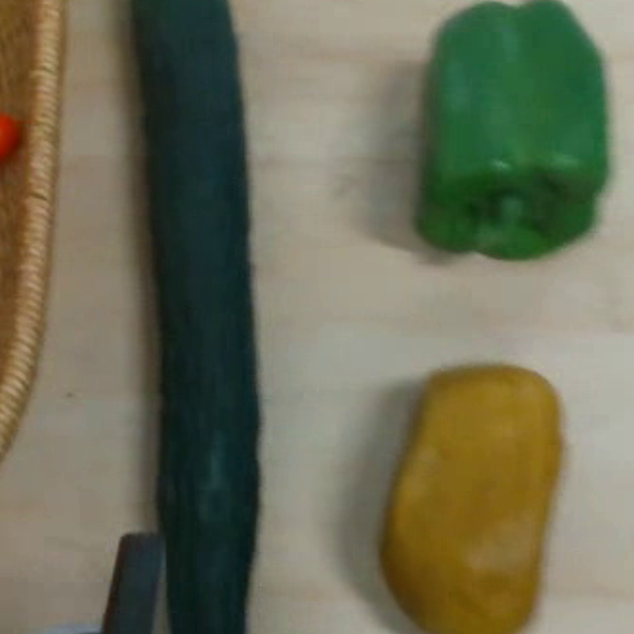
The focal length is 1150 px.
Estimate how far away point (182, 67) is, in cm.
41.7
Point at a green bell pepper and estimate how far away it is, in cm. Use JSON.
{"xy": [518, 115], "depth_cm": 36.3}
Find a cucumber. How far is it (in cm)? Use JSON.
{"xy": [209, 491], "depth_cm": 37.0}
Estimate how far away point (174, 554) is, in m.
0.37
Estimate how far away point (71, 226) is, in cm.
42.8
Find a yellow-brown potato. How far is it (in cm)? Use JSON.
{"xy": [476, 486], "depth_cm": 35.7}
